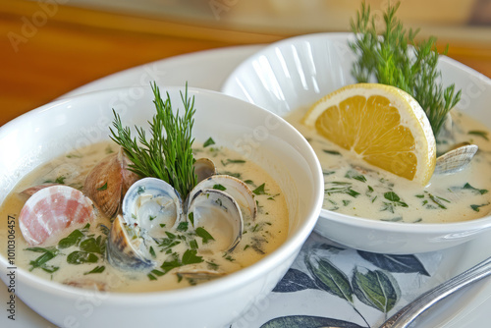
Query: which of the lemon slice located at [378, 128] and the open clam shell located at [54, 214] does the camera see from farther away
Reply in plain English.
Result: Comparing the lemon slice located at [378, 128] with the open clam shell located at [54, 214], the object at greater depth is the lemon slice.
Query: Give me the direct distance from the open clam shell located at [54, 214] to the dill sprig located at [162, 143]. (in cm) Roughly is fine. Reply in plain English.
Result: A straight line from the open clam shell located at [54, 214] to the dill sprig located at [162, 143] would be 6 centimeters long.
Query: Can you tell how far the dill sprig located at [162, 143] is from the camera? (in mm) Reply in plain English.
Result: The camera sees the dill sprig located at [162, 143] at a depth of 393 millimeters.
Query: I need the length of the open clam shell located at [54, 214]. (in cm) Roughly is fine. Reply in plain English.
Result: Lengthwise, the open clam shell located at [54, 214] comes in at around 3 centimeters.
